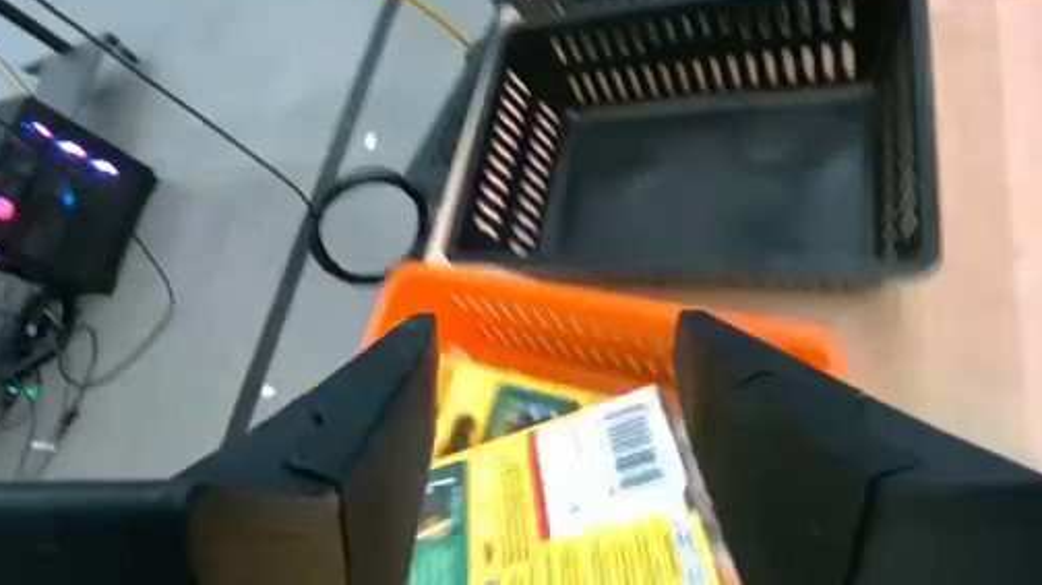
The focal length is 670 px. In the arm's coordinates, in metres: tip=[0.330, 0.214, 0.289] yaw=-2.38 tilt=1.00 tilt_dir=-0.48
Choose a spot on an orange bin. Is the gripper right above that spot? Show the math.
Orange bin: at (581, 337)
Spot straight below the gripper: (784, 544)
Offset right in the picture ~ -0.031 m
Offset up in the picture ~ 0.045 m
Picture right, in the arm's axes = (cos(yaw), sin(yaw)) = (cos(-2.38), sin(-2.38)) = (-0.724, -0.690)
Picture up, in the arm's axes = (-sin(yaw), cos(yaw)) = (0.690, -0.724)
Move = offset right * picture right + offset up * picture up = -0.031 * (-0.724, -0.690) + 0.045 * (0.690, -0.724) = (0.053, -0.011) m
Target = tip + move = (0.330, 0.214) + (0.053, -0.011) = (0.383, 0.203) m
Distance to move = sqrt(0.053**2 + (-0.011)**2) = 0.054 m
Lined up (within 0.02 m)? 0.054 >= 0.02, so no
